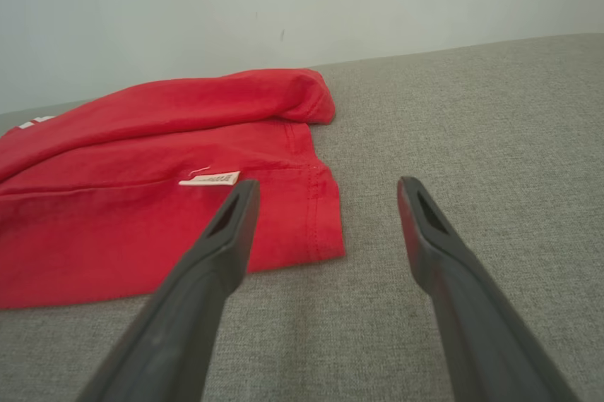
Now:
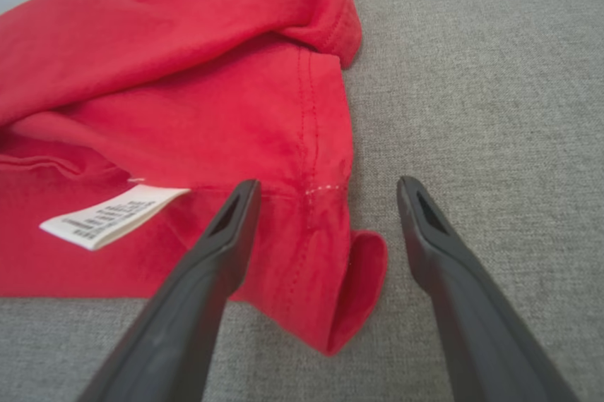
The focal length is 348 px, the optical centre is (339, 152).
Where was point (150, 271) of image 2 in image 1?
hidden
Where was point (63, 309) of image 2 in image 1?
hidden
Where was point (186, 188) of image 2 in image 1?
hidden
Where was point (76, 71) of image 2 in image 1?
[135, 182]
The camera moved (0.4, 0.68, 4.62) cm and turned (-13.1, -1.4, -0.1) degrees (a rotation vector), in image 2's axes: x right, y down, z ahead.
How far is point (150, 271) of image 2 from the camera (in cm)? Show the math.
Match in image 1: hidden, so can't triangulate
Depth ≈ 12.2 cm
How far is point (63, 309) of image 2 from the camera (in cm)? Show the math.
Match in image 1: hidden, so can't triangulate
Depth ≈ 12.5 cm
